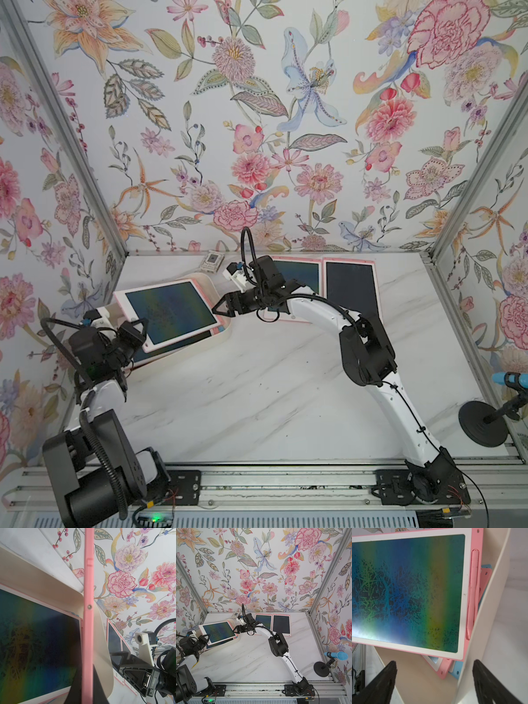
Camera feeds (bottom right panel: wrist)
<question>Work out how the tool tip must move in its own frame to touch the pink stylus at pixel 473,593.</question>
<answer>2.1 inches right, 2.0 inches up, 2.6 inches forward</answer>
